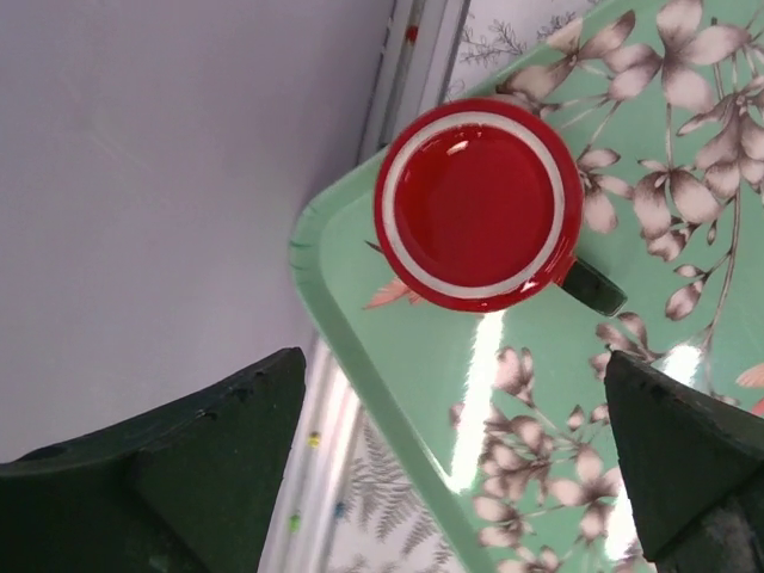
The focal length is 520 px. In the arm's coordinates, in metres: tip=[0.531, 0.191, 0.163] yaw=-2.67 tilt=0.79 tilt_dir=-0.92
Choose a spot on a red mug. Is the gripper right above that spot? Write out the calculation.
Red mug: at (479, 185)
Spot straight below the gripper: (497, 301)
Error right in the image: about 0.000 m
Error up in the image: about 0.054 m
Image right, in the arm's axes = (cos(yaw), sin(yaw)) = (cos(-2.67), sin(-2.67)) = (-0.891, -0.454)
Image up, in the arm's axes = (-sin(yaw), cos(yaw)) = (0.454, -0.891)
Move = error right * image right + error up * image up = 0.000 * (-0.891, -0.454) + 0.054 * (0.454, -0.891) = (0.025, -0.048) m
Goal = tip + move = (0.531, 0.191) + (0.025, -0.048) = (0.556, 0.143) m
Distance to move = sqrt(0.025^2 + (-0.048)^2) = 0.054 m
Lined up (within 0.02 m)? 0.054 >= 0.02, so no
